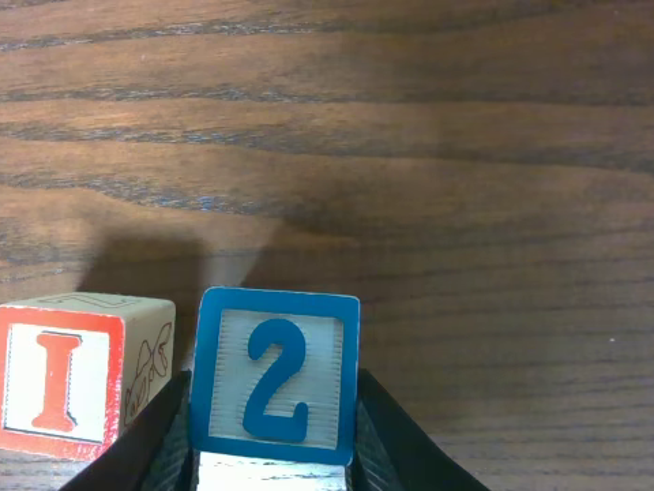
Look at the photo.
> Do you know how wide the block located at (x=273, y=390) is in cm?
Probably around 2.9 centimeters.
